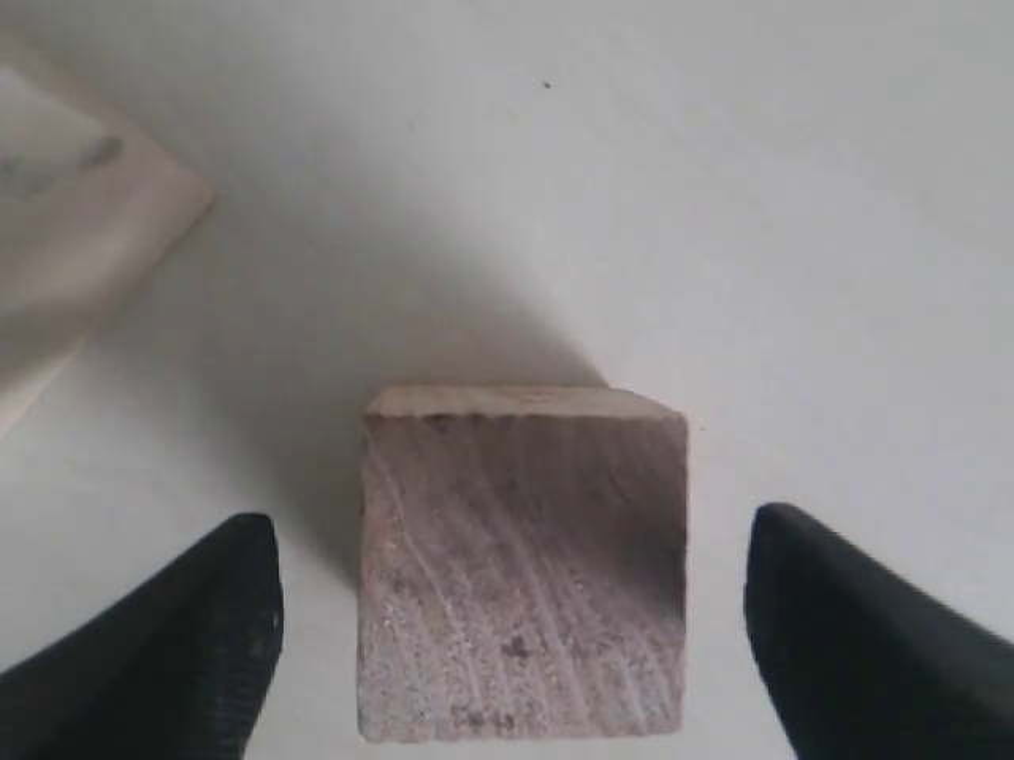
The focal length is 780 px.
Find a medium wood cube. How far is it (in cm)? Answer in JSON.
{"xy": [523, 605], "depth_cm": 11.6}
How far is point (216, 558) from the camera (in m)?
0.10
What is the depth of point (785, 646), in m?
0.11
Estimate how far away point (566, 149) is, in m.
0.17
